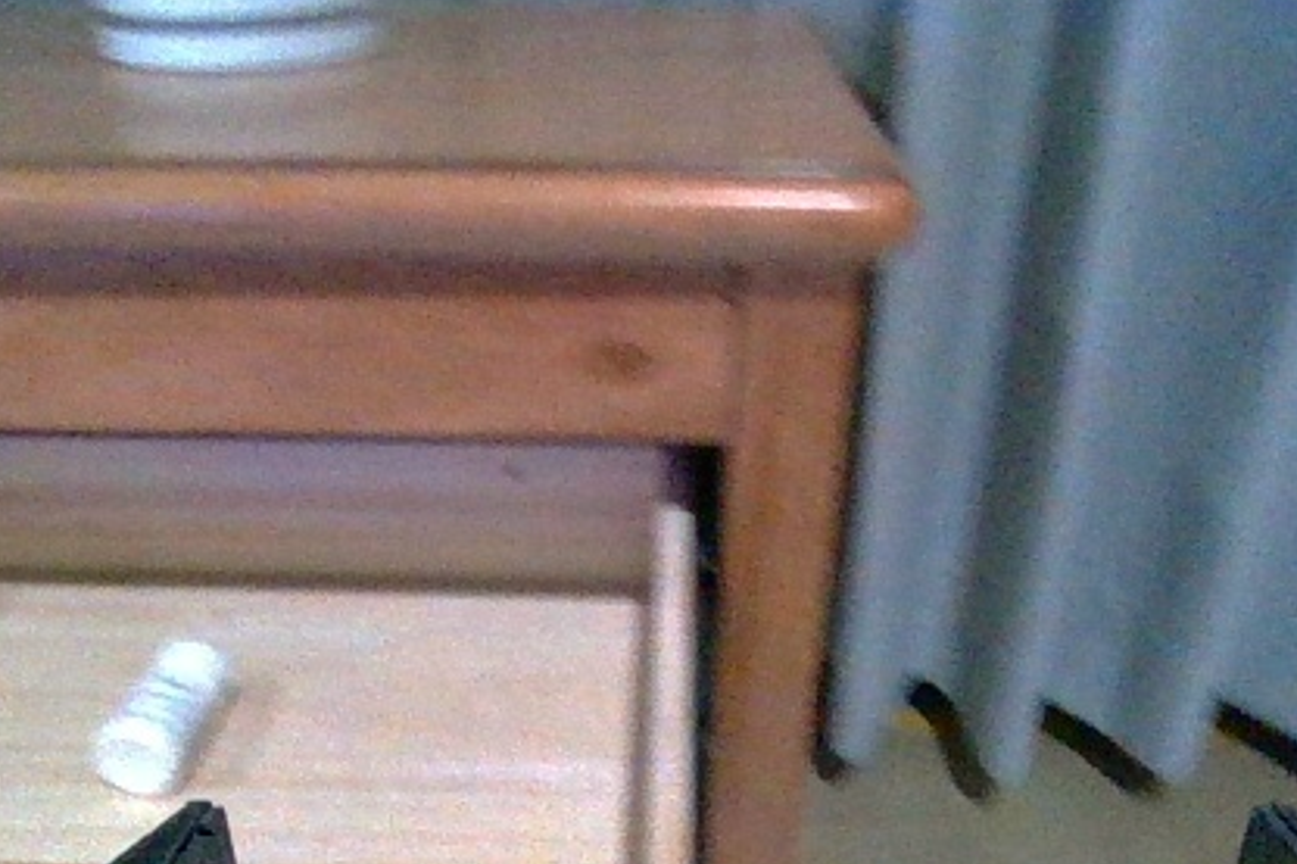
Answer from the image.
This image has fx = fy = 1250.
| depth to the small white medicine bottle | 44.5 cm. |
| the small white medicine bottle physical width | 3.5 cm. |
